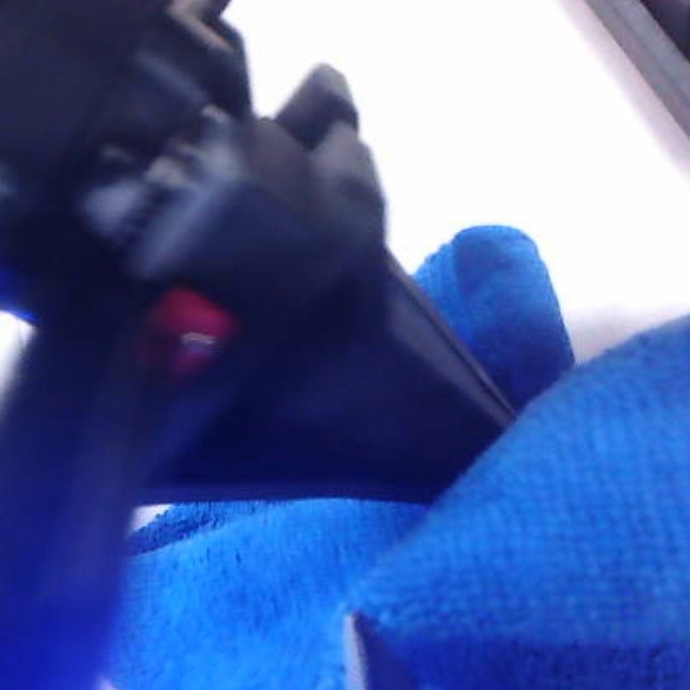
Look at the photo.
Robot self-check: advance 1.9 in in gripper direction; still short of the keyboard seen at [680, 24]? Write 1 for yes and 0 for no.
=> 1
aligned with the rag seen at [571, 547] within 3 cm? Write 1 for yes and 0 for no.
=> 0
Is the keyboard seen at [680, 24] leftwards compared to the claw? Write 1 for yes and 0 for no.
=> 0
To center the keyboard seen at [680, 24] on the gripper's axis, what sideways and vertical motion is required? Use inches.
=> 4.0 right, 2.0 up
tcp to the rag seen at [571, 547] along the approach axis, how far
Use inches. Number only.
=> 0.6
